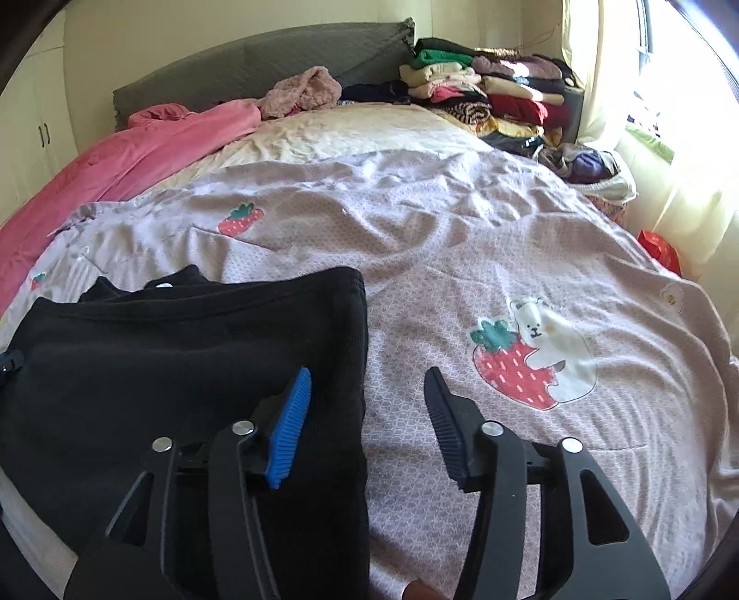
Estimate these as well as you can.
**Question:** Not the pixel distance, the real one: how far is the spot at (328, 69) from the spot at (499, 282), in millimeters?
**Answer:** 1774 mm

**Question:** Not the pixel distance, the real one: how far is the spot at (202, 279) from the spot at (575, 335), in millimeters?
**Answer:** 289 mm

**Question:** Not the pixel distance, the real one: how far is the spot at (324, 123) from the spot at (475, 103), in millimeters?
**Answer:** 797 mm

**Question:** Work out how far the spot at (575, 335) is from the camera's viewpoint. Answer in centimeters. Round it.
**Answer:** 16 cm

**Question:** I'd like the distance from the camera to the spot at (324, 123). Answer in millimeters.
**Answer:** 817 mm

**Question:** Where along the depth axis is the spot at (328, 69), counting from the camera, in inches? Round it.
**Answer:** 50 in

